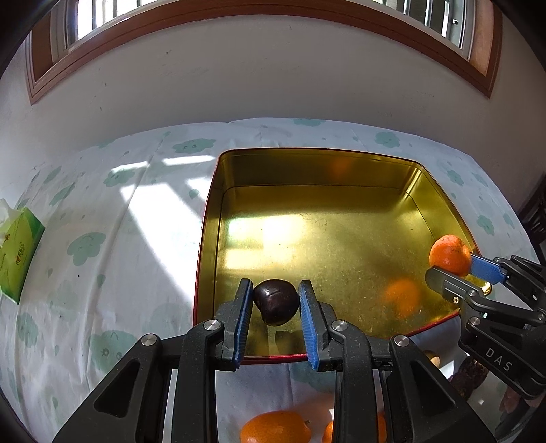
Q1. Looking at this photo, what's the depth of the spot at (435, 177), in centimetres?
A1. Estimated at 28 cm.

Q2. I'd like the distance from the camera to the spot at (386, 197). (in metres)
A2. Somewhere near 0.23 m.

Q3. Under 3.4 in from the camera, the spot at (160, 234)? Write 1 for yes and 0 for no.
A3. 0

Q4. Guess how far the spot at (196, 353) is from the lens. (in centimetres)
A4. It's about 6 cm away.

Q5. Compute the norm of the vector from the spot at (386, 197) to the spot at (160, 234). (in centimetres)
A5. It's about 26 cm.

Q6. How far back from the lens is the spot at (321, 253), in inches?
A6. About 7 in.

